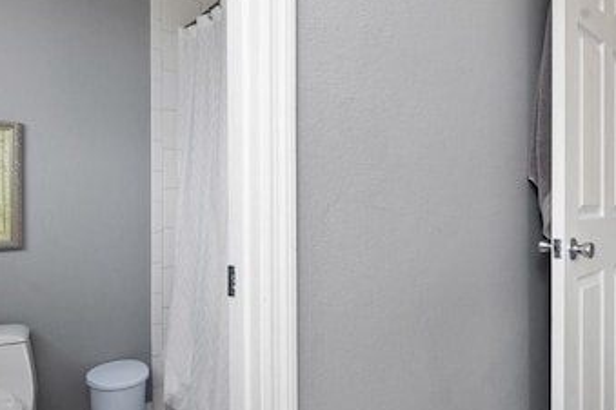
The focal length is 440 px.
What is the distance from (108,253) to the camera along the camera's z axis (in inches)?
88.3

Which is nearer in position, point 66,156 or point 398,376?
point 398,376

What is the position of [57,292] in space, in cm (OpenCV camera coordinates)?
(-107, 39, 212)

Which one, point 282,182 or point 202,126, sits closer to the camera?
point 282,182

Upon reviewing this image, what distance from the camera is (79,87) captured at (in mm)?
2152

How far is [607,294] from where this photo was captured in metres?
1.39

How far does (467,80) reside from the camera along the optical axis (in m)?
1.14

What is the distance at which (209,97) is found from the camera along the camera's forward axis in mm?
2003

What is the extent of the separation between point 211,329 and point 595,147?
1.61 metres

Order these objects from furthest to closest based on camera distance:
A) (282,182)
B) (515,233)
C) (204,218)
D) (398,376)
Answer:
(204,218) > (515,233) > (398,376) > (282,182)

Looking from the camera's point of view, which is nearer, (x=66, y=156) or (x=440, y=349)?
(x=440, y=349)

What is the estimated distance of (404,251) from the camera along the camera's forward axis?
978 millimetres

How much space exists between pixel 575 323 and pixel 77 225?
2.08 m

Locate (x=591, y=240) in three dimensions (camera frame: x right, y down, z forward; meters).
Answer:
(0.91, 0.11, 1.27)

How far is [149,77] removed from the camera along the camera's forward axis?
2325 mm

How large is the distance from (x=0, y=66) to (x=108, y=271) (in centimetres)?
97

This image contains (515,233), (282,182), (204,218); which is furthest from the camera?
(204,218)

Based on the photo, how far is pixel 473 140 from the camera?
1.16 metres

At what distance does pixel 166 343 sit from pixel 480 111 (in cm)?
186

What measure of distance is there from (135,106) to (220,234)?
894 millimetres

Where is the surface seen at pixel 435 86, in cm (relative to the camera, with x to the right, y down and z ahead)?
(33, -30, 105)

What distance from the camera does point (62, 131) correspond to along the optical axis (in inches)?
83.7

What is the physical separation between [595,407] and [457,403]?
0.61 meters
